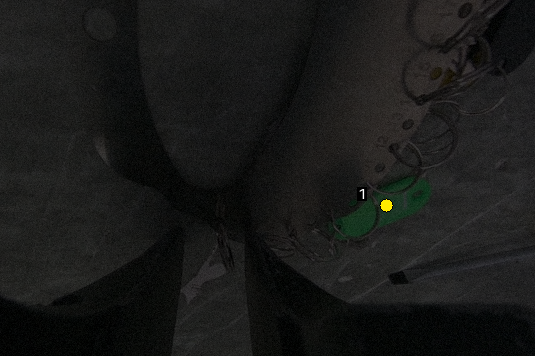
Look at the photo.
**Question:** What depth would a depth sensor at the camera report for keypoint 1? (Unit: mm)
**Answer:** about 156 millimeters

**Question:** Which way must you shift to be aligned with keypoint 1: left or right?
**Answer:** right

